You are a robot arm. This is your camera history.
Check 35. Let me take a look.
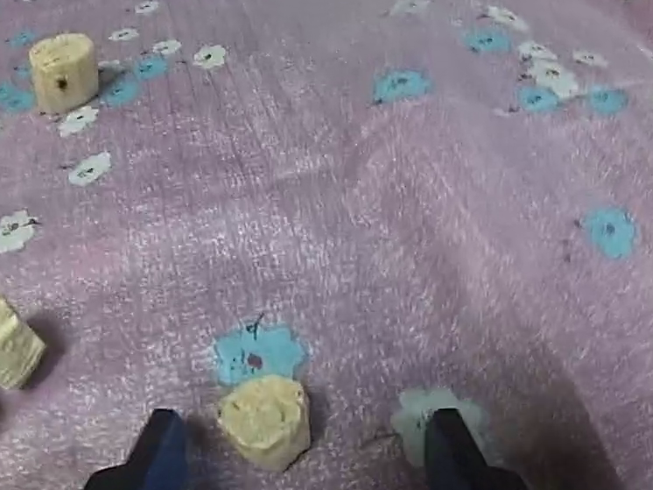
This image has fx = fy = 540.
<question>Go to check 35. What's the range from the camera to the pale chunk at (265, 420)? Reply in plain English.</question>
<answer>Along the camera's viewing axis, the pale chunk at (265, 420) is 113 millimetres out.</answer>
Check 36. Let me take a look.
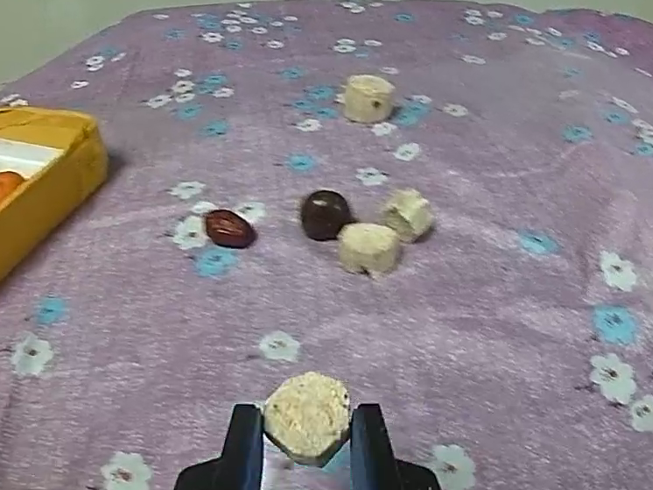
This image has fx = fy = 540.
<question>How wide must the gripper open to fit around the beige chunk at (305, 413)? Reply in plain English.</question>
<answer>Measured across, the beige chunk at (305, 413) comes to 21 millimetres.</answer>
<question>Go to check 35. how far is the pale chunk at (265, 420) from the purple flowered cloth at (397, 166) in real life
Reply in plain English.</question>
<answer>The distance from the purple flowered cloth at (397, 166) to the pale chunk at (265, 420) is 93 millimetres.</answer>
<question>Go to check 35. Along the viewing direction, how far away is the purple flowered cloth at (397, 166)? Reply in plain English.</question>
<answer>The range from the camera to the purple flowered cloth at (397, 166) is 165 millimetres.</answer>
